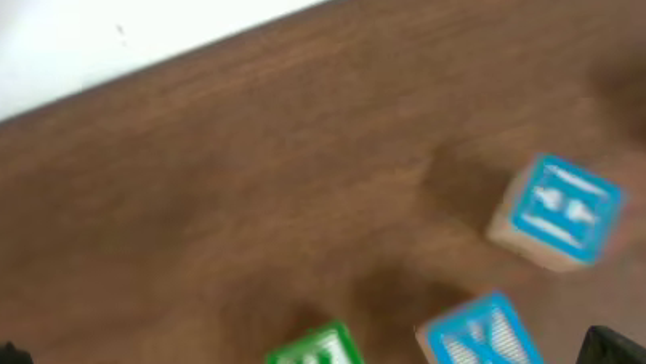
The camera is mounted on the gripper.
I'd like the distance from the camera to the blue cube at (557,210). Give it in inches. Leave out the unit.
7.3

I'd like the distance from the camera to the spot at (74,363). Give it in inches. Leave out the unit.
8.3

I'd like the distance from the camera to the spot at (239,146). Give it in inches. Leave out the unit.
9.2

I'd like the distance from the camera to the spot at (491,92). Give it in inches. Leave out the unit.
9.2

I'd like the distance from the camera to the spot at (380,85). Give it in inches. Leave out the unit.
9.3

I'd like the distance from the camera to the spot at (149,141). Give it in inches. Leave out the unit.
9.2

